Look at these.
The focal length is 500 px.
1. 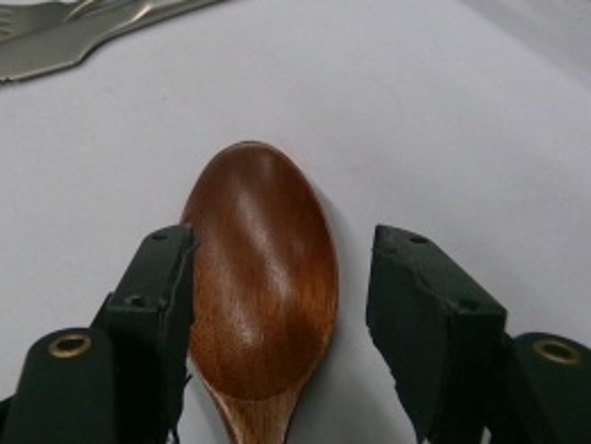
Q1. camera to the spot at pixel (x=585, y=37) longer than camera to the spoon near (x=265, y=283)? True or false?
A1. true

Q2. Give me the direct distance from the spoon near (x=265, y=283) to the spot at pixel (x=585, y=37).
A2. 13.0 centimeters

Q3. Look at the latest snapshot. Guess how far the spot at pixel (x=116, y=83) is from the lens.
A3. 17.1 centimeters

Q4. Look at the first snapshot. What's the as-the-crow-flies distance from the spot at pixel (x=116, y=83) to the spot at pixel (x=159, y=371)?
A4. 13.4 centimeters

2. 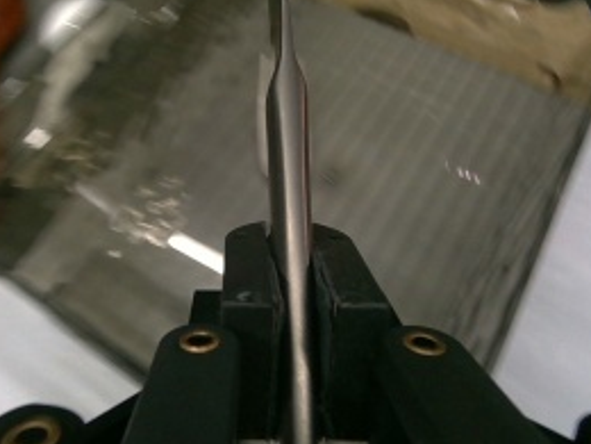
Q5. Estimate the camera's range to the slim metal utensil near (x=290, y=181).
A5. 10.9 centimeters

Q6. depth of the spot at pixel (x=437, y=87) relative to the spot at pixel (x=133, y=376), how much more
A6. 8.2 centimeters

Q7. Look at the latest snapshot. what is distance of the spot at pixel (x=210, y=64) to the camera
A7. 27.5 centimeters

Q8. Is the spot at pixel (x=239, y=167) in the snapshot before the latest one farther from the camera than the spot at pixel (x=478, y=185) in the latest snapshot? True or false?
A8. false

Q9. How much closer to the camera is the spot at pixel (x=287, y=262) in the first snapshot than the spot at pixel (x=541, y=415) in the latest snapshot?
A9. 8.4 centimeters

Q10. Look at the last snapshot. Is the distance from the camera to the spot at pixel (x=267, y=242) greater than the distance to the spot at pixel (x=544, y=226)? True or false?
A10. false

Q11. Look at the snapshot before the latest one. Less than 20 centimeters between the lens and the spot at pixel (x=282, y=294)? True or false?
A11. true

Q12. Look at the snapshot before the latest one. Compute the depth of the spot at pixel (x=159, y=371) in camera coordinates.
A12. 6.6 centimeters

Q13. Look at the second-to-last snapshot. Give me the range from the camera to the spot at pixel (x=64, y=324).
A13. 13.0 centimeters

